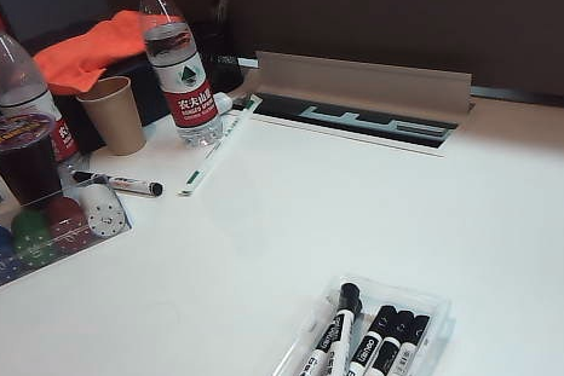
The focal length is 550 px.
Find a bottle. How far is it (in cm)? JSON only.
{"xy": [172, 52], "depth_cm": 70.3}
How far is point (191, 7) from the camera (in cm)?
97.1
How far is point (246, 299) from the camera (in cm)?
52.8
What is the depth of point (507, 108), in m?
0.73
